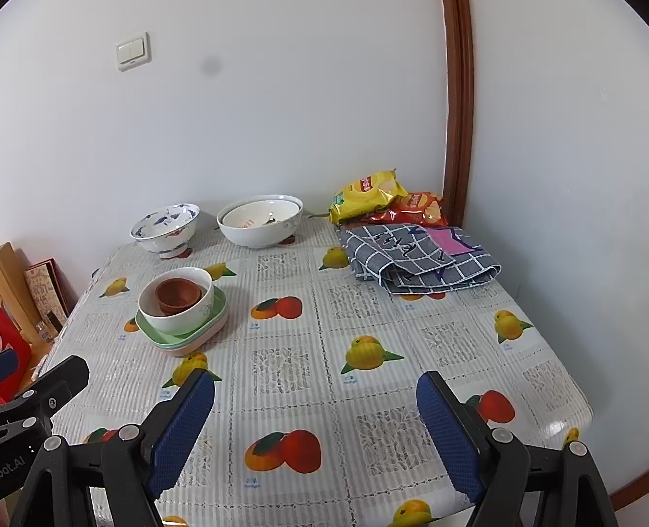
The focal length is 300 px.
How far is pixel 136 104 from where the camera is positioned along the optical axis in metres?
0.558

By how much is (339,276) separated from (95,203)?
2.375 feet

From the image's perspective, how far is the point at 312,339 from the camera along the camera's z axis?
1.362 feet

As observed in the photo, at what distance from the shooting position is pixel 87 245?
27.59 inches

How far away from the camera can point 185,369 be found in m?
0.366

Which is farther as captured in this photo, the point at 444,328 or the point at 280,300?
the point at 280,300

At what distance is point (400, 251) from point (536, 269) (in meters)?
0.321

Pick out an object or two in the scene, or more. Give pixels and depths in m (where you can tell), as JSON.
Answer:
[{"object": "blue-patterned bowl", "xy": [164, 229]}, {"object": "large white bowl", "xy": [260, 224]}, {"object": "folded checked cloth", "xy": [414, 258], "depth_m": 0.533}]

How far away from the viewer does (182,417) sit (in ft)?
0.261

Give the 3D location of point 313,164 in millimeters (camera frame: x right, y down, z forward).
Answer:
(-28, -255, 734)

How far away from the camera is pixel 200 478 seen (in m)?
0.235

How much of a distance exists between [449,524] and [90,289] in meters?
0.808

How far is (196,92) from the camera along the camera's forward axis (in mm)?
586

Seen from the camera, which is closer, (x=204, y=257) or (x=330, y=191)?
(x=204, y=257)

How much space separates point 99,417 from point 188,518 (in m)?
0.203

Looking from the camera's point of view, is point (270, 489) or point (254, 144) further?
point (254, 144)

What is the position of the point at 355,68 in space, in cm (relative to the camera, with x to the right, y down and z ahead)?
(8.0, -48.9, 61.9)

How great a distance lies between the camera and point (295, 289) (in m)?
0.512
